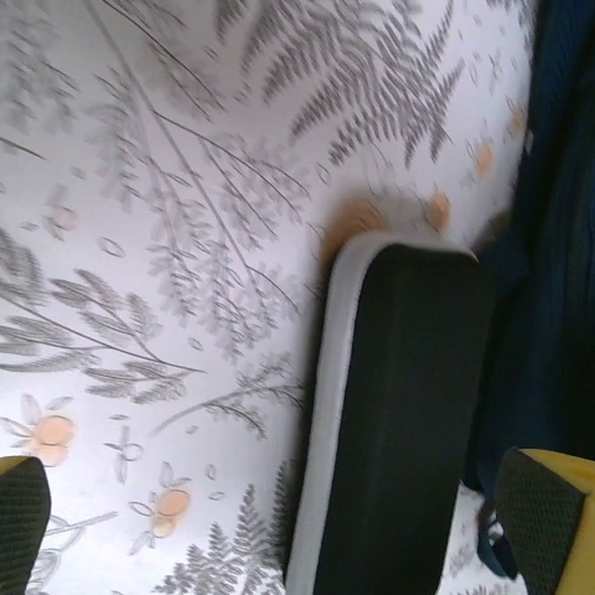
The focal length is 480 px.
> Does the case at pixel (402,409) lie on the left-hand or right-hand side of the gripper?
right
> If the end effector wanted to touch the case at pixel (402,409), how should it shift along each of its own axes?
right 5.1 cm, down 4.8 cm and forward 7.9 cm
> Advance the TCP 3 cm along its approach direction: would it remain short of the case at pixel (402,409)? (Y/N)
Y
